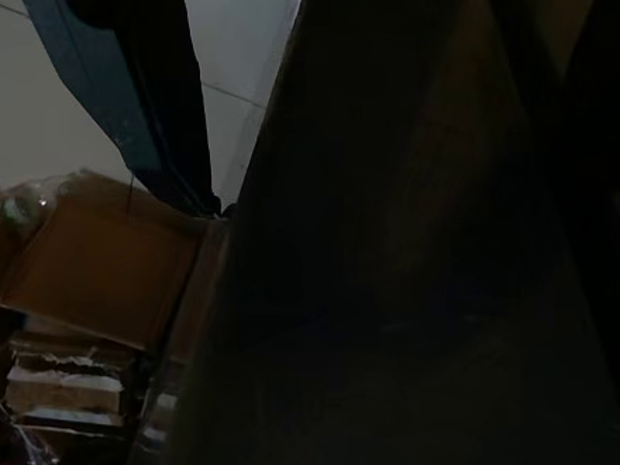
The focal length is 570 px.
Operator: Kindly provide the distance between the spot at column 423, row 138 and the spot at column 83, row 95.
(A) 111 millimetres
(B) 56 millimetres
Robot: B
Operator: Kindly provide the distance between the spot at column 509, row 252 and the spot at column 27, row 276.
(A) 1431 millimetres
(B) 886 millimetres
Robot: B
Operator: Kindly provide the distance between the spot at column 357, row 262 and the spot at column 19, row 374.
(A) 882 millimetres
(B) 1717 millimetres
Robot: A
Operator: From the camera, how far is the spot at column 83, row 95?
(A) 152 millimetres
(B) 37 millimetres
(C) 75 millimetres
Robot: C
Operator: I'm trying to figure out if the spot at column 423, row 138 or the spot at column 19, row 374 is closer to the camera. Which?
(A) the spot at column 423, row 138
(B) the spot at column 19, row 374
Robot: A
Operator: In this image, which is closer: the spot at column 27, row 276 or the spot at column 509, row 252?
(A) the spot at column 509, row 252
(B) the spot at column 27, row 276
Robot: A
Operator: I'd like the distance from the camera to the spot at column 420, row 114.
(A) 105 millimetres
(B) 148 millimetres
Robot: A
